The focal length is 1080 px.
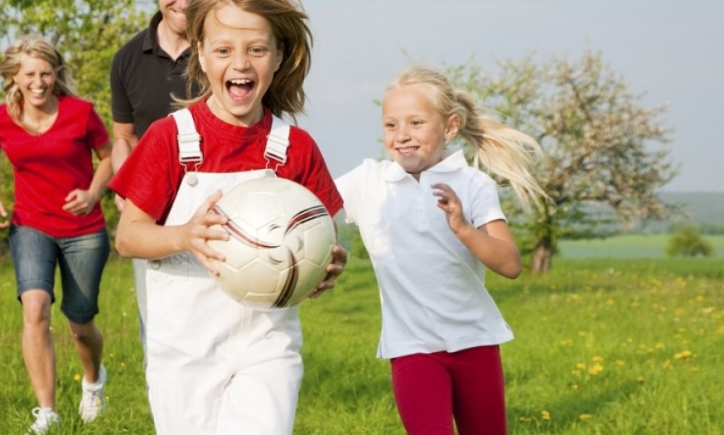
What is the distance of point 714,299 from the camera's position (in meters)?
18.3

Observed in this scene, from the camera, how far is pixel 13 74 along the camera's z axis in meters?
7.24

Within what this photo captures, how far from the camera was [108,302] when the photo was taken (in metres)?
13.7

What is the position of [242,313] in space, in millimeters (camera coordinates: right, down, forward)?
(-433, 348, 3898)

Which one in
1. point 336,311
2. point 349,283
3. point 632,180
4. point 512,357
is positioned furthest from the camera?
point 632,180

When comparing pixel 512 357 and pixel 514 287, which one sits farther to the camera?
pixel 514 287

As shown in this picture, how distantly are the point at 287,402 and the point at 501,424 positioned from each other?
1.58 m

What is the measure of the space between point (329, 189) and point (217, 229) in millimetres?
750

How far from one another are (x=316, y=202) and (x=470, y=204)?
1506 millimetres

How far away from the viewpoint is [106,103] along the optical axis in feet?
77.0

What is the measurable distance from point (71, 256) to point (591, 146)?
22.3 m

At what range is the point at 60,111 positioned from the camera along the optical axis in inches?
285

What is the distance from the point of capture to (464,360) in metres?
4.96

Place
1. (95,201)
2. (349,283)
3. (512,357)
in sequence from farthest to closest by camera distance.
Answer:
(349,283), (512,357), (95,201)

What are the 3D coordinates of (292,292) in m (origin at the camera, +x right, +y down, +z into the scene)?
(-0.24, 0.26, 3.68)

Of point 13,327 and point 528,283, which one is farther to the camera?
point 528,283

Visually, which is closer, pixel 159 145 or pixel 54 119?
pixel 159 145

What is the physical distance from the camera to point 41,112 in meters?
7.28

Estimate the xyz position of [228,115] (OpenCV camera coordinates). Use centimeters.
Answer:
(-50, -38, 403)

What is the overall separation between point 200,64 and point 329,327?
31.4ft

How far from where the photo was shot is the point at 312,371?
9.31 metres

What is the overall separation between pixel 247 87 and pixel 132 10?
22.0 metres

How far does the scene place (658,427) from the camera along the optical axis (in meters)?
6.99
